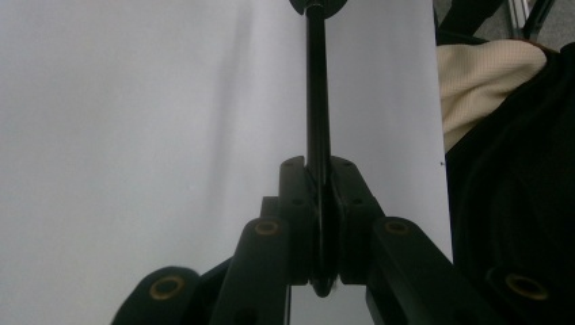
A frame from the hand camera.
point (286, 123) further from lens than point (460, 202)
Answer in JSON.
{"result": false}
Is it more than 0.08 m from the camera to point (167, 92)? Answer in JSON.
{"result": true}
how far between point (182, 88) and point (101, 310)
Measure in metres. Answer in JSON.
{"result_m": 0.113}
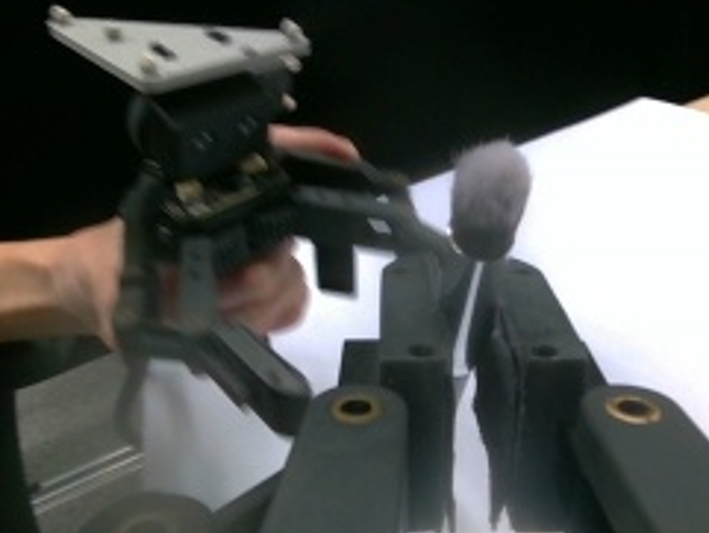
point (322, 343) further from lens than point (695, 42)
Answer in JSON.
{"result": false}
Is it more than 0.6 m from the camera to point (460, 522)? Answer in JSON.
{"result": false}
how far between point (322, 343) and point (339, 331)
Measure in metres. Answer in JSON.
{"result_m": 0.014}
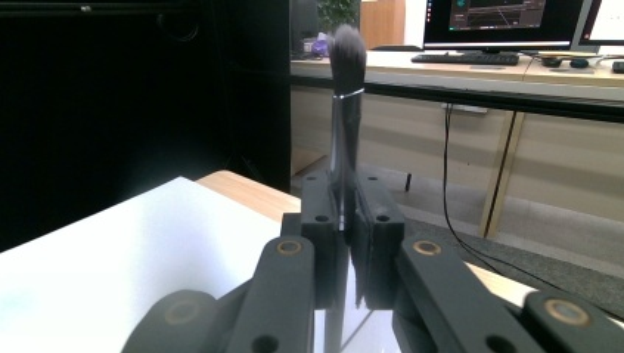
point (257, 247) further from lens than point (609, 185)
Answer in JSON.
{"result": false}
Is it more than 0.6 m from the camera to point (179, 164)? Answer in JSON.
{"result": true}
how far between point (561, 324) and point (257, 247)
Measure in metres. Answer in JSON.
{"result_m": 0.427}
